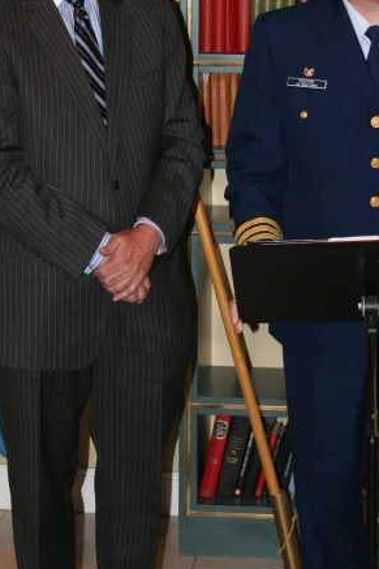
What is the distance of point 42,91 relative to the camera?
7.81 ft

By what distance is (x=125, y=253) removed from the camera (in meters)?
2.39

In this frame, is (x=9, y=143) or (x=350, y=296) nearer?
(x=350, y=296)

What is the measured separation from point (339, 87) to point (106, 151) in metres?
0.51

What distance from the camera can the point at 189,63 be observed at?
10.6ft

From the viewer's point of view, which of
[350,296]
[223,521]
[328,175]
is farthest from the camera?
[223,521]

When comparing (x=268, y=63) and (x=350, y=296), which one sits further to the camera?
(x=268, y=63)

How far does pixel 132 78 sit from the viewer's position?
2.48 metres

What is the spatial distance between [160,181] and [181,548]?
1.36 metres

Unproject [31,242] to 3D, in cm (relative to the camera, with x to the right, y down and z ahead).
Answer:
(-32, -9, 237)

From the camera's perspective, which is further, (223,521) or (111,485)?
(223,521)

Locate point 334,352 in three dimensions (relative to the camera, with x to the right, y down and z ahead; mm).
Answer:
(298, 139, 2361)

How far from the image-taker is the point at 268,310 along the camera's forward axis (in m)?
2.00

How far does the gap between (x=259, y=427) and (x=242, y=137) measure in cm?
101

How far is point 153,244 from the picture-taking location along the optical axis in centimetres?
246

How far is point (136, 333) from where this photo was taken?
8.30ft

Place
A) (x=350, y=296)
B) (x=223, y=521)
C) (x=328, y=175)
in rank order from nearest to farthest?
(x=350, y=296), (x=328, y=175), (x=223, y=521)

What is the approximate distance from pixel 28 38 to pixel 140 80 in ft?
0.86

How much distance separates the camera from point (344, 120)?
232cm

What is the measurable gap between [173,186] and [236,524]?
1288 millimetres

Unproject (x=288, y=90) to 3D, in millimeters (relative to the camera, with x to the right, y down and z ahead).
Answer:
(207, -405, 2374)

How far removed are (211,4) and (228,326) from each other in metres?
0.92

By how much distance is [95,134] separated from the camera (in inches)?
94.7
